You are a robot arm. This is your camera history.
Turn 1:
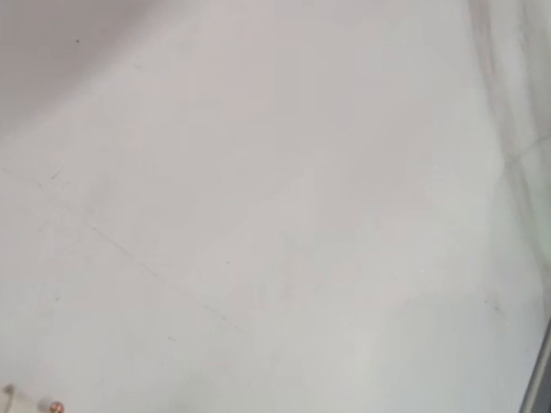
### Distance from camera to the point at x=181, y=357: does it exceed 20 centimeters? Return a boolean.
False

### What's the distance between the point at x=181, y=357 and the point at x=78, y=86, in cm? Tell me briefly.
Estimated: 8.7 centimeters.

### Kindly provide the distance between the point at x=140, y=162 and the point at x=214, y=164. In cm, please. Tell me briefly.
Close to 2.5 centimeters.

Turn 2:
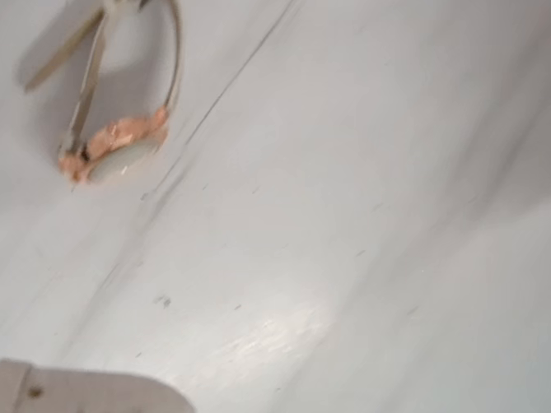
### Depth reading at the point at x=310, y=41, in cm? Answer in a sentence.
It's about 21.5 centimeters away.

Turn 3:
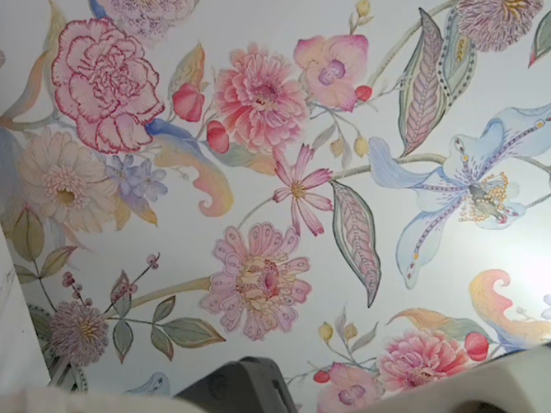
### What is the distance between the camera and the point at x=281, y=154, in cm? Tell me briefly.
Roughly 69.6 centimeters.

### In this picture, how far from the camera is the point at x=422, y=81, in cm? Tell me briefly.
Roughly 69.6 centimeters from the viewpoint.

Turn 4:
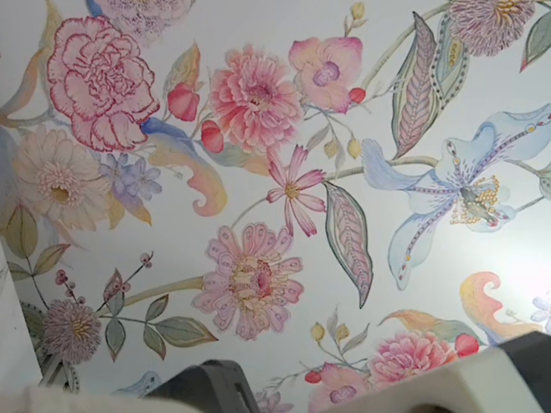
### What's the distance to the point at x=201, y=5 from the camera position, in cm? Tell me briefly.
Roughly 65.8 centimeters.

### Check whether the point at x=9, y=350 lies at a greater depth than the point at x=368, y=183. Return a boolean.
False

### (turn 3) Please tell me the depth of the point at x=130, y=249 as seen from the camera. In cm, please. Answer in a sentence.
It's 70.1 centimeters away.

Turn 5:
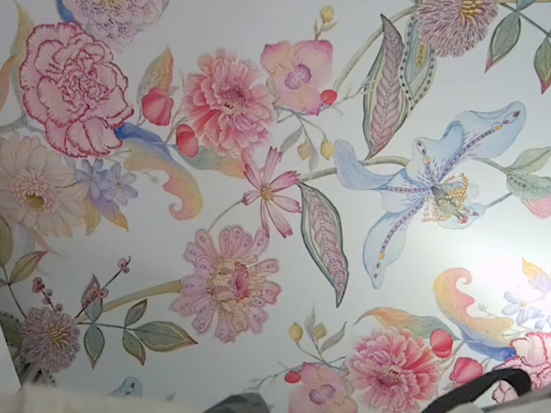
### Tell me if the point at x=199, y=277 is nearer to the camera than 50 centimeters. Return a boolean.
False

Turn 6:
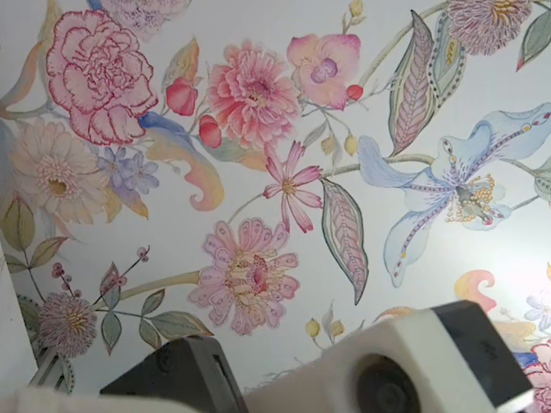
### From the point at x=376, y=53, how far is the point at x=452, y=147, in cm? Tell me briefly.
Looks like 14.5 centimeters.

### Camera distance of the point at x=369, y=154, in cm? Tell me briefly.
About 71.5 centimeters.

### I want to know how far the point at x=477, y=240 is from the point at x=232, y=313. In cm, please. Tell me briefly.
Looks like 32.2 centimeters.

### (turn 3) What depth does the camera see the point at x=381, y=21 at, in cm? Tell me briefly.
Looks like 67.9 centimeters.

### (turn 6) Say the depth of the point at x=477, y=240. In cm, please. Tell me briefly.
About 74.9 centimeters from the camera.

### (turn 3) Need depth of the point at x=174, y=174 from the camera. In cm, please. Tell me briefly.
Maybe 68.8 centimeters.

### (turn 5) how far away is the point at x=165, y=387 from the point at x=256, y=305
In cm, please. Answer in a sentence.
It comes to 16.5 centimeters.

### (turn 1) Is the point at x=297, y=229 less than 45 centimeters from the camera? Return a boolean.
True

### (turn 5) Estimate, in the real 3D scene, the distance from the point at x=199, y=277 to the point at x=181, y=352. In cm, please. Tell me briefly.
Straight line: 10.3 centimeters.

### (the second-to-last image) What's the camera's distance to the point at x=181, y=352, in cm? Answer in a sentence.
It's 73.2 centimeters away.

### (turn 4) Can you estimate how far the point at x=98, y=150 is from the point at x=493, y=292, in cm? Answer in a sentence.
I'd say 53.2 centimeters.

